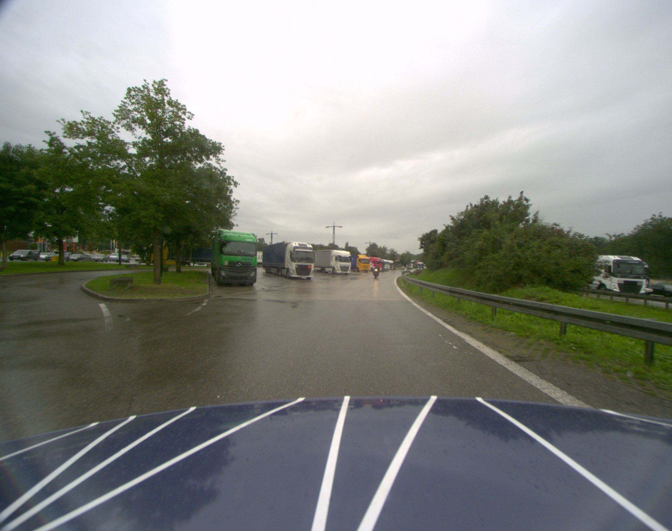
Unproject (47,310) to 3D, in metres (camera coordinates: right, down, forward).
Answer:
(-9.86, 1.56, 9.27)

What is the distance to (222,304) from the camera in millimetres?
11180

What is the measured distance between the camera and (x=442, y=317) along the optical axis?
8.01 meters

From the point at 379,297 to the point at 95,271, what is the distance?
30005 millimetres

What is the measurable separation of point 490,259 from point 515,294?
90.2 inches

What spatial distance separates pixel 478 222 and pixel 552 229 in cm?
365

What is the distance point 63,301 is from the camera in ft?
36.5

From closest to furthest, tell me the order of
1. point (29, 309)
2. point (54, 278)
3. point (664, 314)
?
point (29, 309) < point (664, 314) < point (54, 278)

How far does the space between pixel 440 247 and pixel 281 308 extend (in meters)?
21.3

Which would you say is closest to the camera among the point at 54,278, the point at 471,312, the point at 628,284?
the point at 471,312

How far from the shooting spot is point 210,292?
555 inches

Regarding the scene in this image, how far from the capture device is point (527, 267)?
1028 cm

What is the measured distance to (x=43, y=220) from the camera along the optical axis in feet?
91.9

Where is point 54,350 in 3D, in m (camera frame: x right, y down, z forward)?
(-5.59, 1.70, 5.37)

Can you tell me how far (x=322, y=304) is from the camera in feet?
35.0

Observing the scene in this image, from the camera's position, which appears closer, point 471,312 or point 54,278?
point 471,312

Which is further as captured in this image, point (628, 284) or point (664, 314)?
point (628, 284)

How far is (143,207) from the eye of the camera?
40.8ft

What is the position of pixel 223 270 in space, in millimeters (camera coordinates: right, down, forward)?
(-7252, 320, 17021)

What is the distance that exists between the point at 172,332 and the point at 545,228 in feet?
46.3

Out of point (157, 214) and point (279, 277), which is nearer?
point (157, 214)

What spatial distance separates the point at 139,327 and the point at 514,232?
15.3 metres

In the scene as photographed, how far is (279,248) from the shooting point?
31.8 meters
